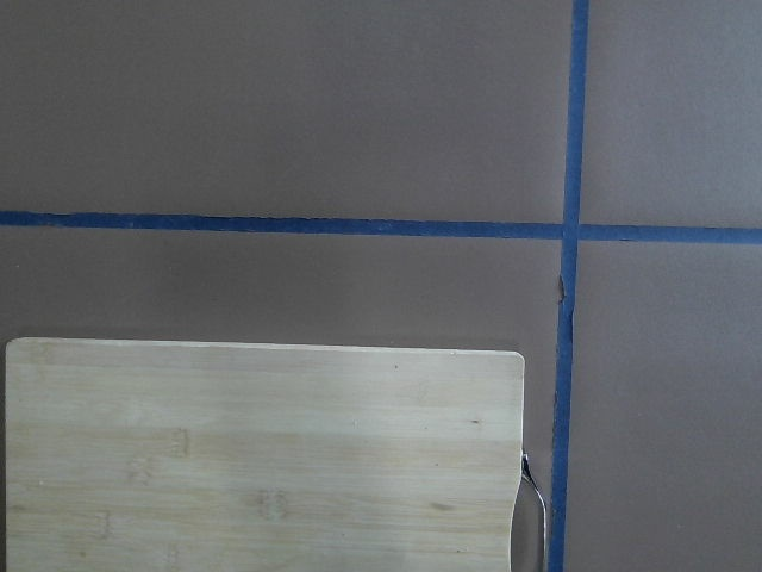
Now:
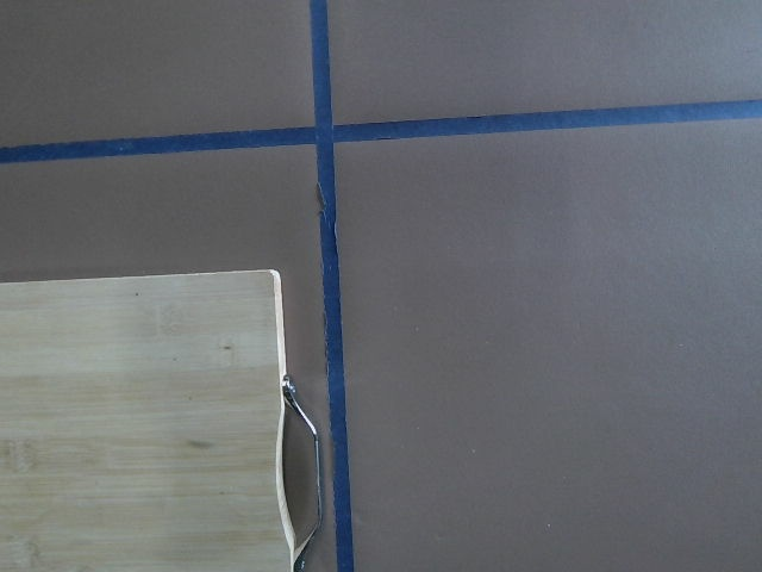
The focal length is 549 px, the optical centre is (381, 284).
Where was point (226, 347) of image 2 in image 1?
[474, 421]
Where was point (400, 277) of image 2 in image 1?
[628, 366]
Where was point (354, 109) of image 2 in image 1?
[600, 210]
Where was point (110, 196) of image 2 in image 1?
[366, 270]
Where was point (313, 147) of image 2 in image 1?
[559, 242]
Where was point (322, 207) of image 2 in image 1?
[562, 298]
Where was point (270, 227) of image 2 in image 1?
[513, 311]
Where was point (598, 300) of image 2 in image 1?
out of view
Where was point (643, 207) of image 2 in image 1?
out of view
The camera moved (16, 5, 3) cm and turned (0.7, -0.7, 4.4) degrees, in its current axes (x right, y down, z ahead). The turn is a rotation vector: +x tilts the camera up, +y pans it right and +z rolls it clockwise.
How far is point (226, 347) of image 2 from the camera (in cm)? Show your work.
Match in image 1: (474, 421)
Lens distortion: small
With the camera's turn undone = (474, 421) rotated by (-0.7, 0.7, -4.4) degrees = (492, 421)
Parallax in x = 492 − 226 = 266 px
Pixels from centre = 492 − 381 = 111 px
Depth = (focal length × move right − pixels from centre × move ahead) ÷ parallax = (549 × 16 − 111 × 3) ÷ 266 = (8784 − 333) ÷ 266 = 8451 ÷ 266 = 31.8 cm
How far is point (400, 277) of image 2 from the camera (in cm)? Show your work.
Match in image 1: (628, 366)
Lens distortion: small
With the camera's turn undone = (628, 366) rotated by (-0.7, 0.7, -4.4) degrees = (642, 354)
Parallax in x = 642 − 400 = 242 px
Pixels from centre = 642 − 381 = 261 px
Depth = (focal length × move right − pixels from centre × move ahead) ÷ parallax = (549 × 16 − 261 × 3) ÷ 242 = (8784 − 783) ÷ 242 = 8001 ÷ 242 = 33.1 cm
